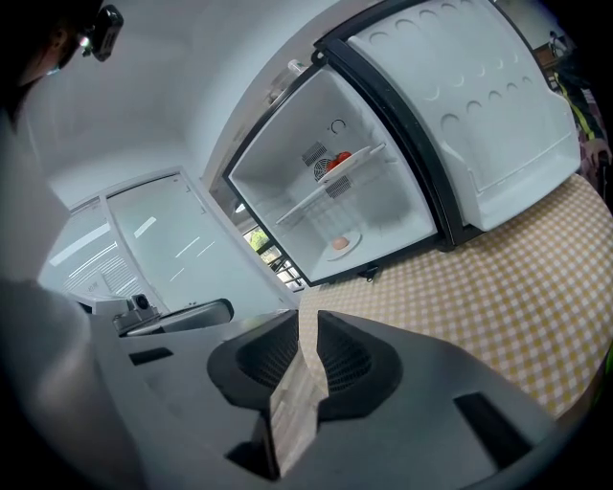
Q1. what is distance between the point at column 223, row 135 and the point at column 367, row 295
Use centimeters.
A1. Approximately 179.3 cm.

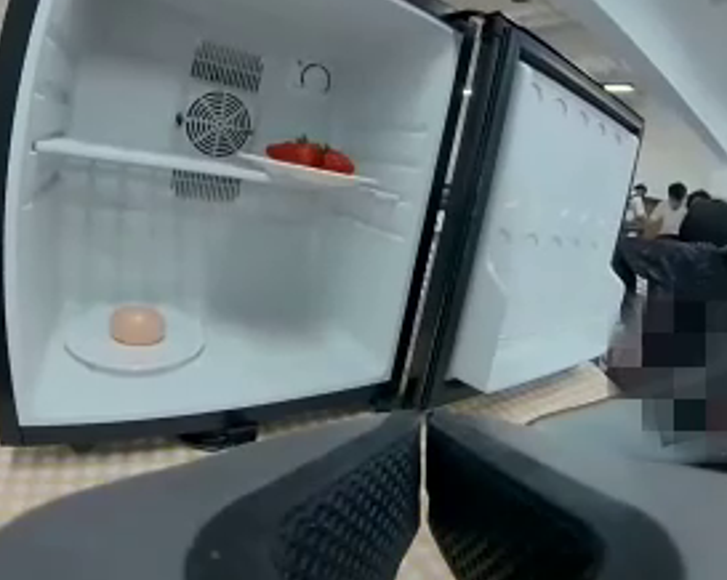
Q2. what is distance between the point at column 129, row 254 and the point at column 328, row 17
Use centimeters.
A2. Approximately 36.7 cm.

